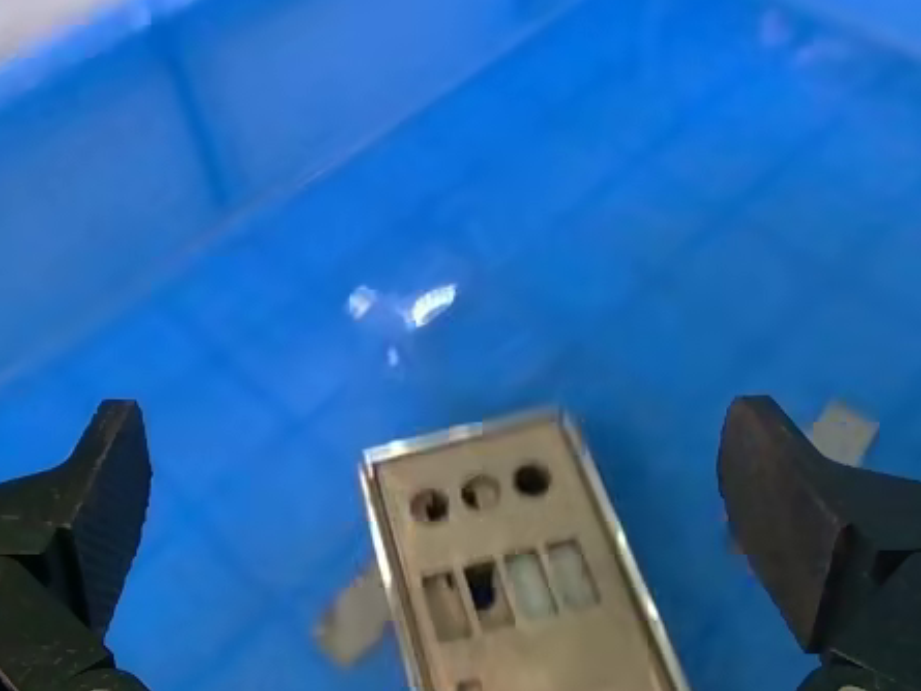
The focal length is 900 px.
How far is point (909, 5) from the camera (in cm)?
26.1
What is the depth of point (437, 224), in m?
0.25
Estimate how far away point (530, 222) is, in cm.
24.8
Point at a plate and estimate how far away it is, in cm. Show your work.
Pixel: (535, 623)
Opposite edges: (405, 660), (649, 596)
Size in the image = √((649 - 405)² + (660 - 596)²) = 252 px
Actual size ≈ 4.6 cm
Depth = focal length × actual size / size in the image = 900 × 4.6 / 252 = 16.4 cm
